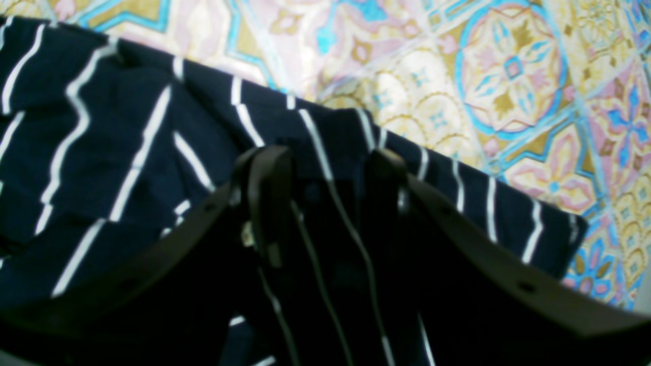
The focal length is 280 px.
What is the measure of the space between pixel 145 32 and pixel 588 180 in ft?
0.96

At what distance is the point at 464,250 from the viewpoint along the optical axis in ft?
0.21

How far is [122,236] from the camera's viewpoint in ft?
0.38

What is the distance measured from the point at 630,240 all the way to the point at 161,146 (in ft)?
1.11

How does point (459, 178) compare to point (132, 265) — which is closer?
point (132, 265)

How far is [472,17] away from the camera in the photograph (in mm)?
168

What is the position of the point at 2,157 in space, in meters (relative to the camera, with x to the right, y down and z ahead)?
(-0.126, -0.010, 0.106)

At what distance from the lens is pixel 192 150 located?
0.387 feet

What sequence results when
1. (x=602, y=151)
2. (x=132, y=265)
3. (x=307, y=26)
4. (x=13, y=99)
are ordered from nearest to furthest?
(x=132, y=265)
(x=13, y=99)
(x=307, y=26)
(x=602, y=151)

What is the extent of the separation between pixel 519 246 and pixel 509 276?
5.31 inches

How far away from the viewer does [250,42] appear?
140 millimetres

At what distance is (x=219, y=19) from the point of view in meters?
0.14

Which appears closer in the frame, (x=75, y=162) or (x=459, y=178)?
(x=75, y=162)

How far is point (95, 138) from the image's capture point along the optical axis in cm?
11.1

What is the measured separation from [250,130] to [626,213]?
0.29 meters

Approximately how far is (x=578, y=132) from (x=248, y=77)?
22.5 cm

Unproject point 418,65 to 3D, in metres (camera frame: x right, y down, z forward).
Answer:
(0.054, -0.069, 0.163)

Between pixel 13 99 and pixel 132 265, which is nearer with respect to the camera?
pixel 132 265

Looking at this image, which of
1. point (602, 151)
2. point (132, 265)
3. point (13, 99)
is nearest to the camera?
point (132, 265)

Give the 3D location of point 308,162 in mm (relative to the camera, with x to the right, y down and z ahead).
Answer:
(-8, -10, 131)

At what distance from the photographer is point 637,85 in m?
0.20

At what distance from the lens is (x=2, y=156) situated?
10.6 centimetres

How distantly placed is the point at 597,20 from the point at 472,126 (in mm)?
125
